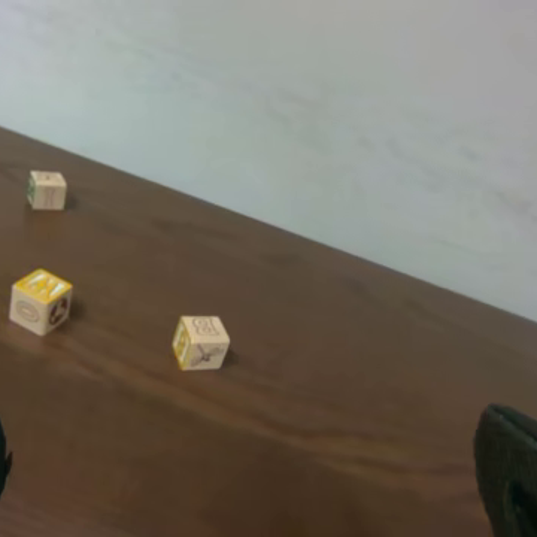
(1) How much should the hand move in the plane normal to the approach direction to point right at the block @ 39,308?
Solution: left: 0.134 metres, down: 0.092 metres
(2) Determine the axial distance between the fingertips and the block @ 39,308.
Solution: approx. 0.216 metres
